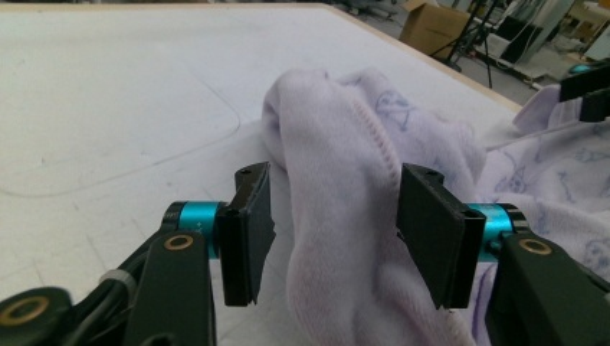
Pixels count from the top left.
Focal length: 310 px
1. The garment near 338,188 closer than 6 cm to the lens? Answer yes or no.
no
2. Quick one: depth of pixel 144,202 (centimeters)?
~16.2 cm
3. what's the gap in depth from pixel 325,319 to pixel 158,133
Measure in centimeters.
~11.0 cm
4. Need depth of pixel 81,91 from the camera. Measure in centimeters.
~21.4 cm
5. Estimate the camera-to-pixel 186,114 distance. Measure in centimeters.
~22.4 cm
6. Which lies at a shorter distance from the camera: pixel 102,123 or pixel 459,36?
pixel 102,123
